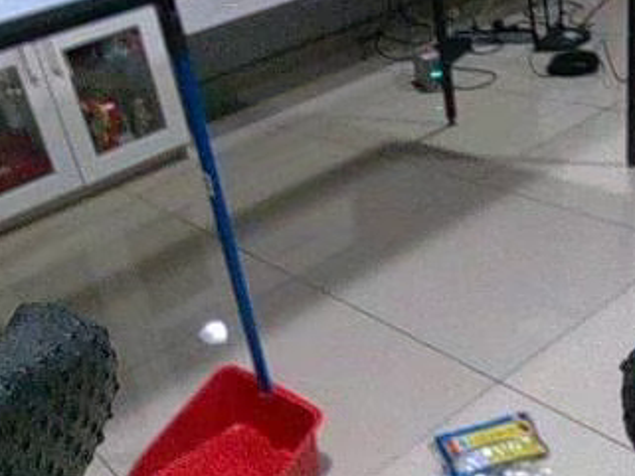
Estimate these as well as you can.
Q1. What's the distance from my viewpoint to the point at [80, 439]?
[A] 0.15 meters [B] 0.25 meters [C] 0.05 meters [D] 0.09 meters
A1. D

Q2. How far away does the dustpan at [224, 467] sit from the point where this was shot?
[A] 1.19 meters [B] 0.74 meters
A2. A

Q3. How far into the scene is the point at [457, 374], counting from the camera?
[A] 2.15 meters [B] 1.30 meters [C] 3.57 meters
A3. B

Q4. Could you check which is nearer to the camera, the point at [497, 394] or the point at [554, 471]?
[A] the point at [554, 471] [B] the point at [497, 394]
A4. A

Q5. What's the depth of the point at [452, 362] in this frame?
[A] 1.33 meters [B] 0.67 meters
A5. A

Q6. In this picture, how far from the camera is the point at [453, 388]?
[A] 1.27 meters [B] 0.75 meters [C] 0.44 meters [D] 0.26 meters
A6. A

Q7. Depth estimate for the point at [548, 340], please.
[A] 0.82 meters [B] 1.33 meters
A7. B

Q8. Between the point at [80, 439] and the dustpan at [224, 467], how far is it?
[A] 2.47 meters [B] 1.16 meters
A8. B

